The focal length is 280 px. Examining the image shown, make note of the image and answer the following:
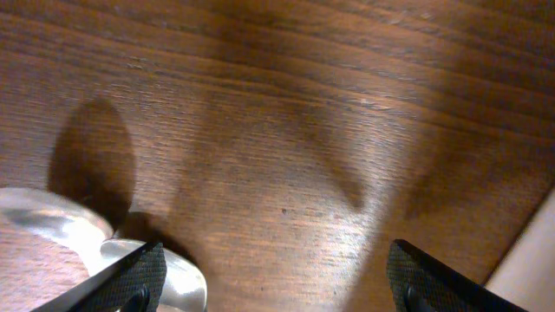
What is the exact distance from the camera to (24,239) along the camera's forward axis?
104 mm

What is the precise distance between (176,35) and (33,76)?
0.044 m

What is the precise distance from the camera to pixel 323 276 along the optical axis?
122mm

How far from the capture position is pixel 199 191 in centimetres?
10.1

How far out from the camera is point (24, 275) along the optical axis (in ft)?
0.362

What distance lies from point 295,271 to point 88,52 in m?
0.108

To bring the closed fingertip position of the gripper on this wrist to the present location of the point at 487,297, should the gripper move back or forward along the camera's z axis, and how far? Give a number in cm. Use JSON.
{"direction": "back", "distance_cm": 3.8}

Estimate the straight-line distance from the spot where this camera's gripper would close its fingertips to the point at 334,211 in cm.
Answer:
2.9

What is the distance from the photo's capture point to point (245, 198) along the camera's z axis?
104mm

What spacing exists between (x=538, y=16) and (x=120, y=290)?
0.142m

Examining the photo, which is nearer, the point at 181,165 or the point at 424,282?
the point at 424,282

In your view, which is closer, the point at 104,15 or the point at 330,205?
the point at 104,15

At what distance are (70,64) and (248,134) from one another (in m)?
0.056

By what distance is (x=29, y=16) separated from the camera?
76 millimetres

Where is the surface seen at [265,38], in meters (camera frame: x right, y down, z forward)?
(-0.004, -0.035, 0.082)

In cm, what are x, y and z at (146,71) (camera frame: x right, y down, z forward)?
(-4.0, -2.6, 8.4)

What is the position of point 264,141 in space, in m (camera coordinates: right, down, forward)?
(-0.005, -0.005, 0.096)

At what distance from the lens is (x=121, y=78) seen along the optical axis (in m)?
0.084

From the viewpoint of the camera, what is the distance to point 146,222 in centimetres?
10.5

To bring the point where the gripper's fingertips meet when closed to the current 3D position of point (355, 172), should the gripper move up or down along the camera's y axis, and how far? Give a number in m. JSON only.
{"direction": "up", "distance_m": 0.028}

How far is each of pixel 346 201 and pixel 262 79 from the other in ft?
0.181

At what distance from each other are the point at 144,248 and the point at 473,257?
0.135 metres

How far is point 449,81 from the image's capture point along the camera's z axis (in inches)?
3.61

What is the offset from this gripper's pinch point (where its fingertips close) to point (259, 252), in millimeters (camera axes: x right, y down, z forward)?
(-7, 5, 19)

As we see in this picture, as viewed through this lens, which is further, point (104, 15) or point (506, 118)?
point (506, 118)
